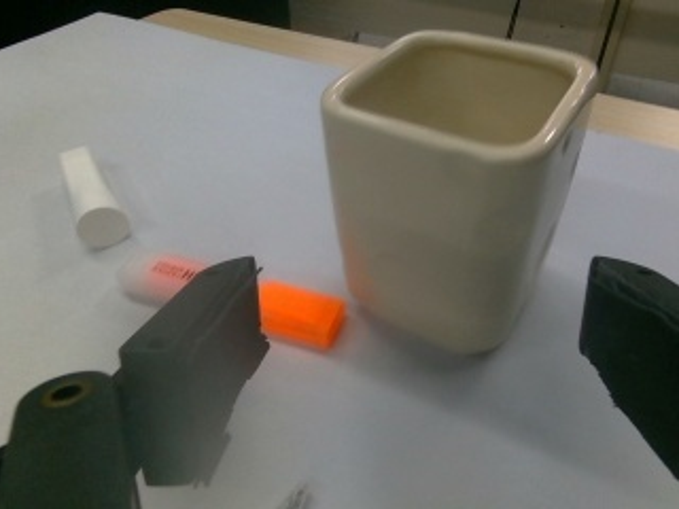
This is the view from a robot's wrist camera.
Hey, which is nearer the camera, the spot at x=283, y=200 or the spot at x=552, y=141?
the spot at x=552, y=141
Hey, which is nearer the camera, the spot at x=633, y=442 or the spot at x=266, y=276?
the spot at x=633, y=442
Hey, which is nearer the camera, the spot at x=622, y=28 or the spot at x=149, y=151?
the spot at x=149, y=151
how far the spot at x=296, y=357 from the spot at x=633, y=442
roughly 14.3 cm
